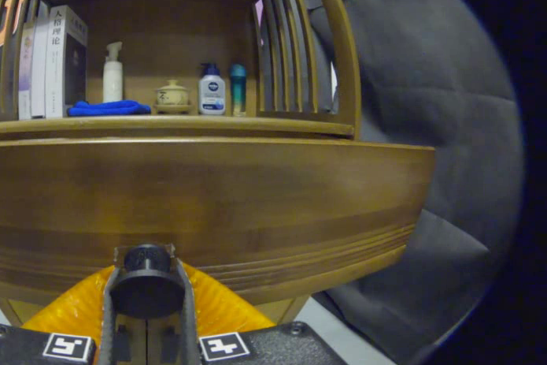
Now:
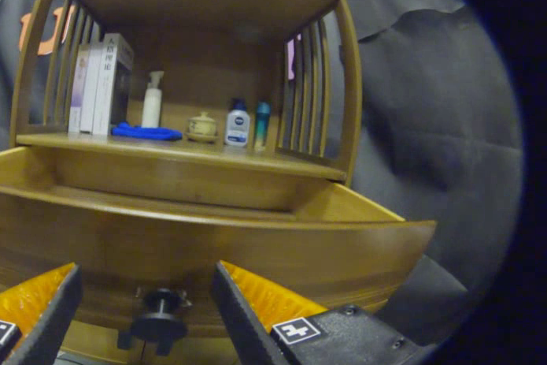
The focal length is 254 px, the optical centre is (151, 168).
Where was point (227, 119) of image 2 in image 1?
[199, 86]
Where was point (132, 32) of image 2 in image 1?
[83, 7]
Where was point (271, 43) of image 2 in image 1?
[237, 4]
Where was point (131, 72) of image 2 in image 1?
[85, 48]
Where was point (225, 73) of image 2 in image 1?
[190, 39]
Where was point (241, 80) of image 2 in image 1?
[209, 44]
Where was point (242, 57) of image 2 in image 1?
[206, 21]
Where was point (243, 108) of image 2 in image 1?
[216, 72]
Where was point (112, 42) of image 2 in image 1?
[59, 14]
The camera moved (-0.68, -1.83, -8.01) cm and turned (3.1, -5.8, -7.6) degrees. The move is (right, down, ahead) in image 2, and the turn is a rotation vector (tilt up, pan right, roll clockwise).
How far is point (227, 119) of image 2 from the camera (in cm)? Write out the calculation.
In image 1: (199, 86)
Lens distortion: too large to triangulate
Depth ≈ 60.7 cm
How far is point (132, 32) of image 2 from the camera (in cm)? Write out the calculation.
In image 1: (83, 7)
Lens distortion: too large to triangulate
Depth ≈ 61.8 cm
